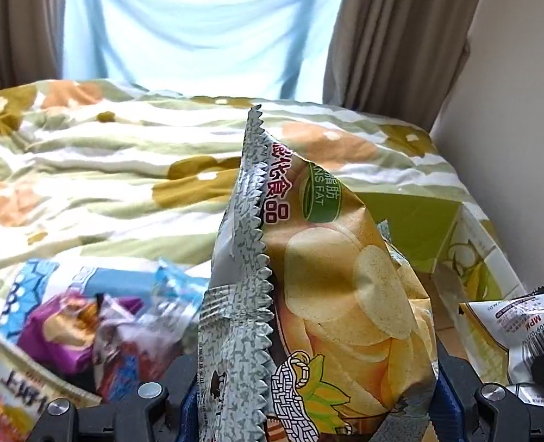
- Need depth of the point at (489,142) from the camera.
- 98 cm
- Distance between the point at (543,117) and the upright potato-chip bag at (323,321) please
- 106 cm
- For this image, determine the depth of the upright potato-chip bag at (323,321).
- 7 cm
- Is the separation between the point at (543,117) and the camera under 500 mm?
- no
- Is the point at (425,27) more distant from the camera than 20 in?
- yes
